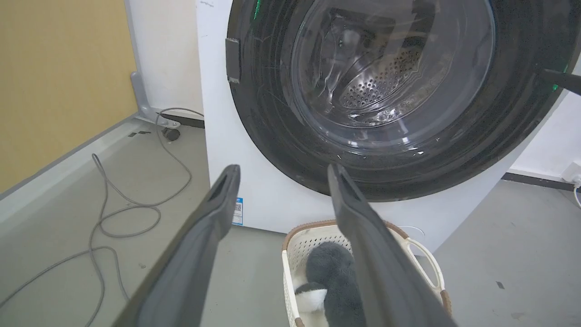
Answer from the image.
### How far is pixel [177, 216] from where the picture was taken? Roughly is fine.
Roughly 26 in from the viewpoint.

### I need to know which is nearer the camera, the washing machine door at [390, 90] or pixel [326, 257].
The washing machine door at [390, 90] is closer to the camera.

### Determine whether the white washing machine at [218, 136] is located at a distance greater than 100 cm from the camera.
no

